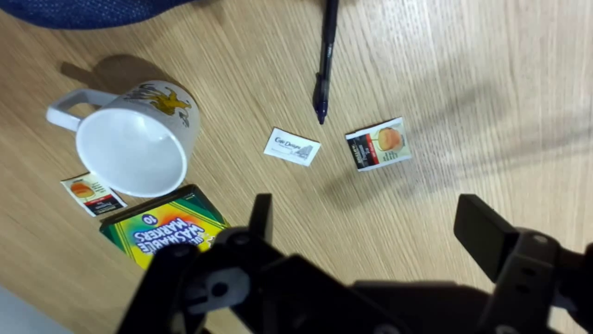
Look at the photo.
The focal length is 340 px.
> Cutting the print down the middle and keeping only the left piece, would you still have most of the mug?
yes
> Rotating the image by a half turn, which half holds the mug, right or left?
right
